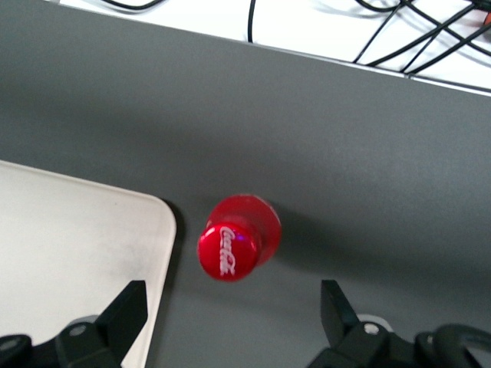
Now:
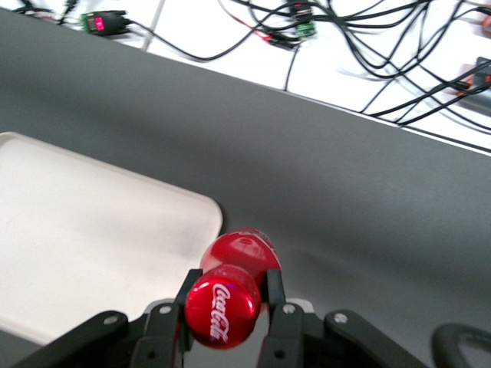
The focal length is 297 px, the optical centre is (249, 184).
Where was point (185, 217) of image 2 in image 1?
[128, 225]
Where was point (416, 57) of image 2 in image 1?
out of view
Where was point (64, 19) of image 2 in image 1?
out of view
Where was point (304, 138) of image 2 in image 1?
[280, 103]
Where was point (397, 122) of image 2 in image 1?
[403, 71]
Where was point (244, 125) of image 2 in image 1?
[197, 93]
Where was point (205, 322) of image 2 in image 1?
moved
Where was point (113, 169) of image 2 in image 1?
[25, 170]
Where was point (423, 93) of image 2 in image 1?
[434, 26]
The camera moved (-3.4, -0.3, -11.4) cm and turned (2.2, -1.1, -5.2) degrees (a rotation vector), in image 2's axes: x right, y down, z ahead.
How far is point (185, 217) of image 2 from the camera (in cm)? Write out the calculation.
In image 1: (128, 225)
Lens distortion: small
Corrected for the turn = (128, 225) rotated by (-2.2, 1.1, 5.2) degrees = (130, 225)
Disparity in x = 130 − 185 = -55 px
Pixels from centre = 130 − 249 = -119 px
Depth = (focal length × move right − pixels from centre × move ahead) ÷ disparity = (297 × (-3.4) − (-119) × (-11.4)) ÷ (-55) = (-1009.8 − 1356.6) ÷ (-55) = -2366.4 ÷ (-55) = 43.0 cm
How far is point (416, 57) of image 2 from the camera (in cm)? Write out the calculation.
In image 1: out of view, so can't triangulate
Depth ≈ 43.8 cm
